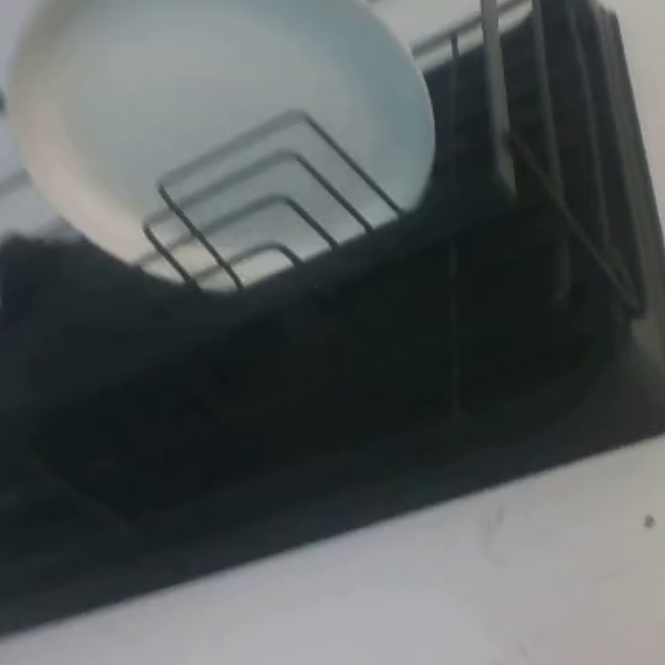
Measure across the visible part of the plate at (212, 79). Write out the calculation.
Real span ≈ 17.4 cm
Edges: (37, 182), (388, 28)
Span in pixels = √((388 − 37)² + (182 − 28)²) = 383 px
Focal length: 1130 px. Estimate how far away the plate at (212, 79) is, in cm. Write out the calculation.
Depth = focal length × real span / span in pixels = 1130 × 17.4 / 383 = 51.3 cm
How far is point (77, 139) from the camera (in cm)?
51.1
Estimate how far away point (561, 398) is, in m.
0.388
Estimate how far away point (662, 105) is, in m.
0.525
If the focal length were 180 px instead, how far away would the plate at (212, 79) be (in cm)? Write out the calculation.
Depth = focal length × real span / span in pixels = 180 × 17.4 / 383 = 8.2 cm
